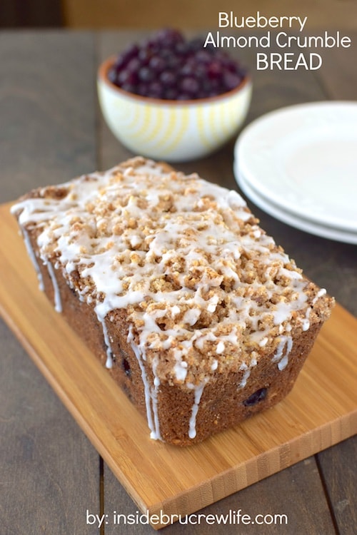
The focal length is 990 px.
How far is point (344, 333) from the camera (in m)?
0.712
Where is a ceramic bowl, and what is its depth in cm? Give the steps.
Position in the image: (172, 120)
Edge pixels: (103, 114), (240, 125)
Size in the image = √((240 - 103)² + (125 - 114)²) = 137 px
True size ≈ 12.1 cm
Distance from the camera = focal length · true size / size in the image = 990 · 12.1 / 137 = 87.4 cm
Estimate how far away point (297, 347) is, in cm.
64.2
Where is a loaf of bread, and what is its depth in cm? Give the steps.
Position in the image: (174, 294)
Edge pixels: (40, 188), (288, 391)
Size in the image = √((288 - 40)² + (391 - 188)²) = 320 px
True size ≈ 21.0 cm
Distance from the camera = focal length · true size / size in the image = 990 · 21.0 / 320 = 65.0 cm
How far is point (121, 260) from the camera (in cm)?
65.4
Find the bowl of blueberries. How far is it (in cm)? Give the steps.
Position in the image: (173, 97)
Edge pixels: (98, 91), (249, 103)
Size in the image = √((249 - 98)² + (103 - 91)²) = 151 px
True size ≈ 13.3 cm
Distance from the camera = focal length · true size / size in the image = 990 · 13.3 / 151 = 87.2 cm
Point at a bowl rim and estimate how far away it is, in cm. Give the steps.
Position in the image: (165, 101)
Edge pixels: (98, 78), (250, 83)
Size in the image = √((250 - 98)² + (83 - 78)²) = 152 px
True size ≈ 13.6 cm
Distance from the camera = focal length · true size / size in the image = 990 · 13.6 / 152 = 88.6 cm
